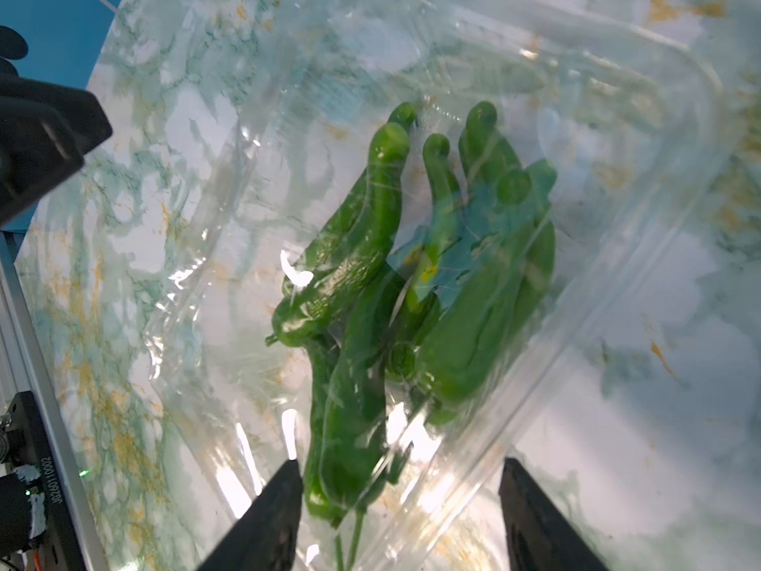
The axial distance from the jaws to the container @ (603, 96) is 8.5 cm.
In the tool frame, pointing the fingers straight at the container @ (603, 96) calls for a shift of 8.0 cm to the right and 9.0 cm up.
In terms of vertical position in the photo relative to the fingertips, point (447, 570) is further down.
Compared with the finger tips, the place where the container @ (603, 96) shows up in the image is higher.
